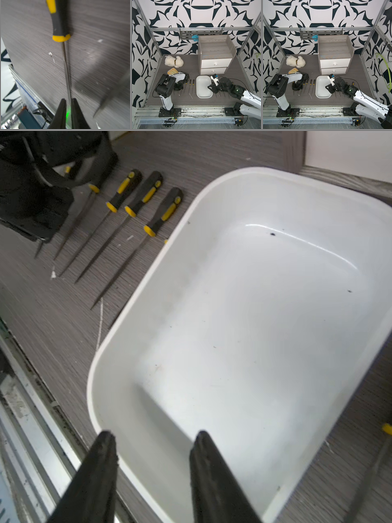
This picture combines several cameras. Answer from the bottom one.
Input: How far in the gripper's pointing direction does the white storage box at pixel (247, 316) lie beyond the fingertips?
a: 639 millimeters
b: 244 millimeters
c: 151 millimeters
d: 395 millimeters
Output: c
Input: is the white storage box at pixel (247, 316) on the gripper's right side
a: No
b: Yes
Output: b
